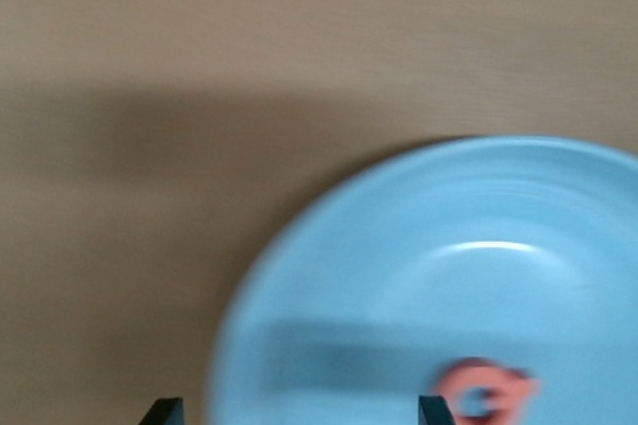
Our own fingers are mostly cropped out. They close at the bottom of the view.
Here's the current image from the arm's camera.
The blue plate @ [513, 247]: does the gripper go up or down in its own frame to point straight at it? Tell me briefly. Move the gripper up.
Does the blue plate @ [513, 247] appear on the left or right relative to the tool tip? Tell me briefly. Right, I think.
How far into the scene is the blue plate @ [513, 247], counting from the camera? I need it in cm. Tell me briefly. 19.4 centimeters.
